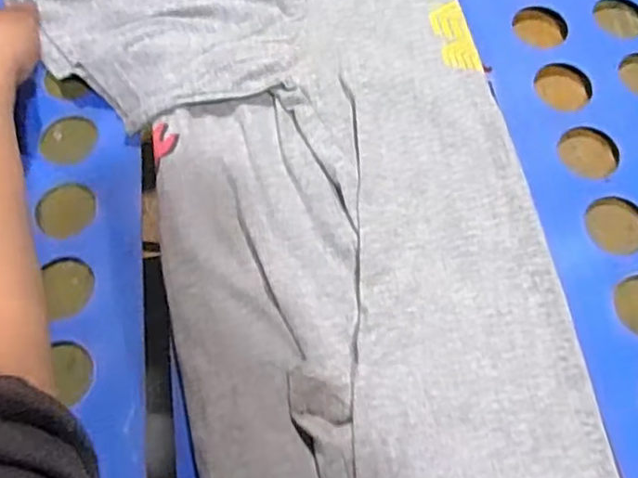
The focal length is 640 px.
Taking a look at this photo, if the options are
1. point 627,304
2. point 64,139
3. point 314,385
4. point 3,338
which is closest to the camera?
point 3,338

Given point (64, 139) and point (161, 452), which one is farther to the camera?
point (64, 139)

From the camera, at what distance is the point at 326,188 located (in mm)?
395

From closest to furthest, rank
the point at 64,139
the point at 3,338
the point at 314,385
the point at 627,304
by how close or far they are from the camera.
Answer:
1. the point at 3,338
2. the point at 314,385
3. the point at 627,304
4. the point at 64,139

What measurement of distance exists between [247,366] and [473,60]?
25.3cm

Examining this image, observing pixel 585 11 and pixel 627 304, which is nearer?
pixel 627 304

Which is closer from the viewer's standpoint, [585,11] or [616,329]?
[616,329]

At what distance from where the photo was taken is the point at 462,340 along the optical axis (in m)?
0.358

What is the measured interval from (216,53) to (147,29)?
0.059 metres

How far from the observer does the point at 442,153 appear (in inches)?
16.05

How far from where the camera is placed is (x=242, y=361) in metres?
0.351

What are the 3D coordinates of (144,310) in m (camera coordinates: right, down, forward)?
(-0.105, 0.043, 0.388)

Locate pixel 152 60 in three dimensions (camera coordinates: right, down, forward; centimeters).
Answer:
(-11.3, -12.1, 43.0)

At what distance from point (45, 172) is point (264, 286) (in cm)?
17.6

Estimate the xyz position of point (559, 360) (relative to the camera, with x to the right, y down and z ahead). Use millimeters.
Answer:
(133, 67, 356)

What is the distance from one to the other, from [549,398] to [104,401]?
24.4 centimetres

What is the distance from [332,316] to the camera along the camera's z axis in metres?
0.368

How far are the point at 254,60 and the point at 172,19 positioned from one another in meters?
0.073

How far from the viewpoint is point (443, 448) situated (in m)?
0.328

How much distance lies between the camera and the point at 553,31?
1.526 ft

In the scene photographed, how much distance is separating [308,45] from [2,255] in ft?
0.810

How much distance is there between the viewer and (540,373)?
352mm

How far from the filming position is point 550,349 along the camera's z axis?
359 millimetres
